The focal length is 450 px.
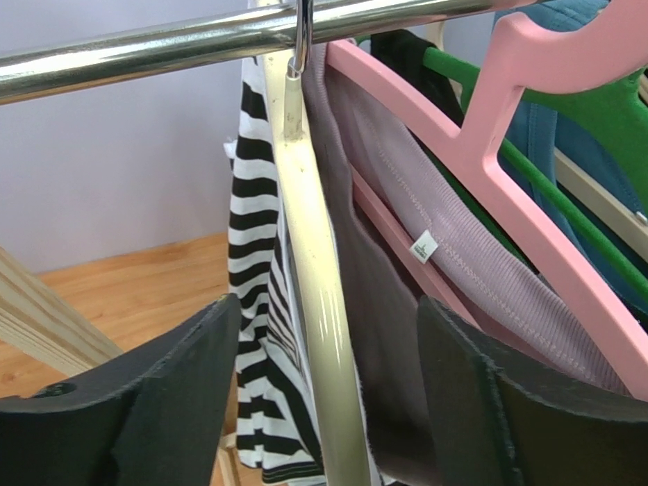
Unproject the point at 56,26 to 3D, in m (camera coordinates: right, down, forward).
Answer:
(-0.237, -0.192, 0.401)

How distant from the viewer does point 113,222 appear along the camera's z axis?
2.093 ft

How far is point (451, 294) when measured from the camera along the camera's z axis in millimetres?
235

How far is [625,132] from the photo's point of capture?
171 millimetres

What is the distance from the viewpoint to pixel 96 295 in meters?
0.670

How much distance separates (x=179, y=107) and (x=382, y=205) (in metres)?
0.345

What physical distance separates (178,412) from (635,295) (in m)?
0.214

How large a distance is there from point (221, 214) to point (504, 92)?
1.920 feet

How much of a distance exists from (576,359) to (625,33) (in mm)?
119

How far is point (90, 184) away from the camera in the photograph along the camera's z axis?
0.568 meters

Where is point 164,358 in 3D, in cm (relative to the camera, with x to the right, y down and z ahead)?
(-3.2, 2.3, 8.9)

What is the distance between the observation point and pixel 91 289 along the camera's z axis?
67.4 cm

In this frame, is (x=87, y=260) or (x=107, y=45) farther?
(x=87, y=260)

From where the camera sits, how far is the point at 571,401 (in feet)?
0.202

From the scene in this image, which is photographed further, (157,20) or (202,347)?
(157,20)

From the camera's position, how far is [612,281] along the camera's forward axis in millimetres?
219

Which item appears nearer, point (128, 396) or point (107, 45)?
point (128, 396)

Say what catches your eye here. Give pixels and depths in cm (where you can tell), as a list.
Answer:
- rail (89,57): 10.9 cm
- small white label (422,246)
